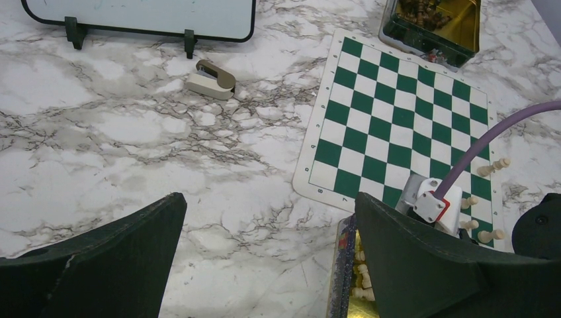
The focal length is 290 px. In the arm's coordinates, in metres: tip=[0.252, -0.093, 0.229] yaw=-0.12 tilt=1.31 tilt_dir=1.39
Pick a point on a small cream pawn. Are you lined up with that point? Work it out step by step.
Small cream pawn: pixel (485, 235)
Going straight down, the gripper lands at: (239, 252)
Error right in the picture ~ 0.354 m
Error up in the picture ~ 0.027 m
Picture right, in the arm's axes = (cos(yaw), sin(yaw)) = (cos(-0.12), sin(-0.12)) = (0.993, -0.120)
Picture up, in the arm's axes = (-sin(yaw), cos(yaw)) = (0.120, 0.993)
Move = error right * picture right + error up * picture up = 0.354 * (0.993, -0.120) + 0.027 * (0.120, 0.993) = (0.355, -0.016) m
New position = tip + move = (0.252, -0.093) + (0.355, -0.016) = (0.607, -0.109) m
Length of the move = sqrt(0.355**2 + (-0.016)**2) = 0.355 m
Lined up (within 0.02 m)? 0.355 >= 0.02, so no
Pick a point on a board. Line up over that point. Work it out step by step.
Board: pixel (221, 19)
Going straight down, the gripper lands at: (239, 252)
Error right in the picture ~ -0.047 m
Error up in the picture ~ 0.317 m
Picture right, in the arm's axes = (cos(yaw), sin(yaw)) = (cos(-0.12), sin(-0.12)) = (0.993, -0.120)
Picture up, in the arm's axes = (-sin(yaw), cos(yaw)) = (0.120, 0.993)
Move = error right * picture right + error up * picture up = -0.047 * (0.993, -0.120) + 0.317 * (0.120, 0.993) = (-0.009, 0.320) m
New position = tip + move = (0.252, -0.093) + (-0.009, 0.320) = (0.243, 0.227) m
Length of the move = sqrt((-0.009)**2 + 0.320**2) = 0.320 m
Lined up before moving (within 0.02 m)? 0.320 >= 0.02, so no
